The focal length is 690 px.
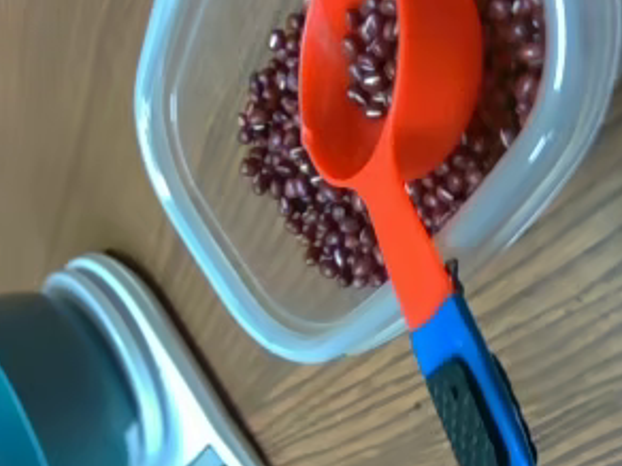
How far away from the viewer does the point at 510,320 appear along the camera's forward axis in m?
0.24

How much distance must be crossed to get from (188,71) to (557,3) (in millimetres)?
133

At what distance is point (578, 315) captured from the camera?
21.8 cm

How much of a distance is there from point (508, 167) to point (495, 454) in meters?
0.06

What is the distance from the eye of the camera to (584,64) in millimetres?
119

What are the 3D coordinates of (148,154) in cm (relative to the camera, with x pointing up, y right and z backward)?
(2.6, -5.5, -23.7)

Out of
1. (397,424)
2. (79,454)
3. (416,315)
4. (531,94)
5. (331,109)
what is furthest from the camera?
(79,454)

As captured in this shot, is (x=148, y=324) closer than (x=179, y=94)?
No

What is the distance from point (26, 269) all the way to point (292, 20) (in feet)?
1.57

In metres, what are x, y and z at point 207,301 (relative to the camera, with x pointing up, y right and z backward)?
(-0.039, -0.058, -0.395)

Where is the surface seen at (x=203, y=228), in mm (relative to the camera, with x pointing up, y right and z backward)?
(1, -36, -236)

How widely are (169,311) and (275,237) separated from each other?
214mm

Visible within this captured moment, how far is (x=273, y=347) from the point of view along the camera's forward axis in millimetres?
216

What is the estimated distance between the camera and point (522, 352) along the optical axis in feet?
0.79

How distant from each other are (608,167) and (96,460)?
317 millimetres

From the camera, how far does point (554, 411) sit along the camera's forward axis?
0.24 meters

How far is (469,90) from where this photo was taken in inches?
6.98

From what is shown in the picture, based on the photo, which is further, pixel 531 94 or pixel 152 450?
pixel 152 450

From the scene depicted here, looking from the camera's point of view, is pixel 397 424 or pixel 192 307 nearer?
pixel 397 424

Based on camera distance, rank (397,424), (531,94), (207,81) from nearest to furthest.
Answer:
(531,94) < (207,81) < (397,424)

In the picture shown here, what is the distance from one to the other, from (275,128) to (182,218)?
0.05m

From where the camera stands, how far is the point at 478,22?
177 millimetres

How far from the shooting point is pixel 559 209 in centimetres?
21.2
